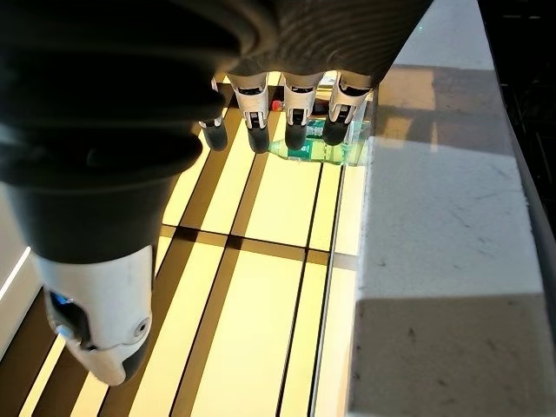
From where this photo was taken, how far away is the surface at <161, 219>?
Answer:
7.0 cm
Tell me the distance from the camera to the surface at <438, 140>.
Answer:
8.9 cm
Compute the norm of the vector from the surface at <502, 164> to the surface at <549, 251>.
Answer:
2.7 cm
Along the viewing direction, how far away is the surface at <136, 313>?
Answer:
7.6 cm
